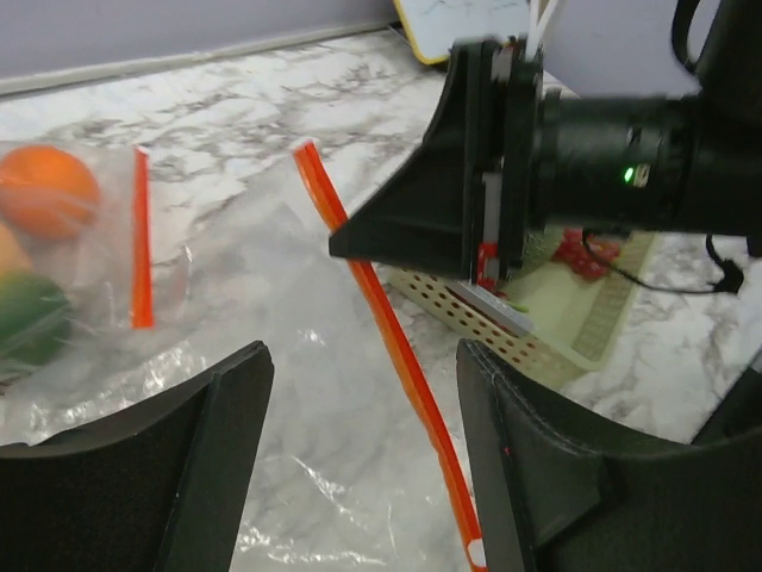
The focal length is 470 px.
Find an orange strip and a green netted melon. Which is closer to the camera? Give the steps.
Orange strip: at (141, 237), depth ≈ 43.8 cm
Green netted melon: at (36, 309), depth ≈ 30.8 cm
Depths: 30.8 < 43.8
Closer to the camera: green netted melon
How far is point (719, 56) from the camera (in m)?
0.14
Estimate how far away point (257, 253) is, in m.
0.46
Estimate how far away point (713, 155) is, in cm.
16.5
